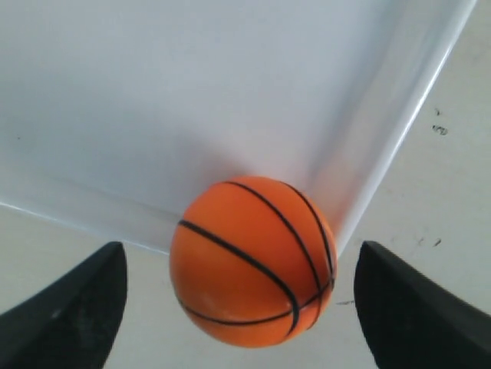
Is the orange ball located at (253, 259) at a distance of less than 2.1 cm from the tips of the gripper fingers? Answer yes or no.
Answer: Yes
